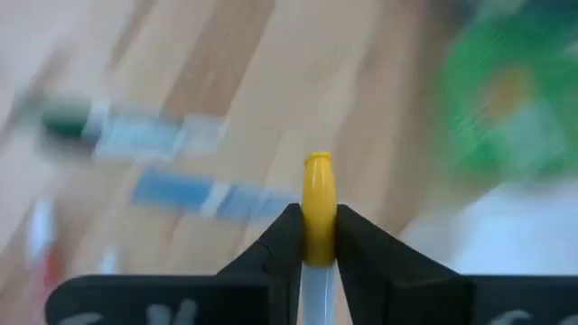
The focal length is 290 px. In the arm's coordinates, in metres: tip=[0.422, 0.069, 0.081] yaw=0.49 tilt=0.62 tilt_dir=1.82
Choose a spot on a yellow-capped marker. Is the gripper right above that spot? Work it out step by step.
Yellow-capped marker: at (318, 199)
Spot straight below the gripper: (318, 213)
Gap right in the image: about -0.003 m
Gap up in the image: about 0.004 m
Image right, in the arm's axes = (cos(yaw), sin(yaw)) = (cos(0.49), sin(0.49)) = (0.882, 0.471)
Image up, in the arm's axes = (-sin(yaw), cos(yaw)) = (-0.471, 0.882)
Move = gap right * image right + gap up * image up = -0.003 * (0.882, 0.471) + 0.004 * (-0.471, 0.882) = (-0.005, 0.002) m
Target = tip + move = (0.422, 0.069) + (-0.005, 0.002) = (0.417, 0.071) m
Length of the move = sqrt((-0.005)^2 + 0.002^2) = 0.005 m
Lined up (within 0.02 m)? 0.005 < 0.02, so yes
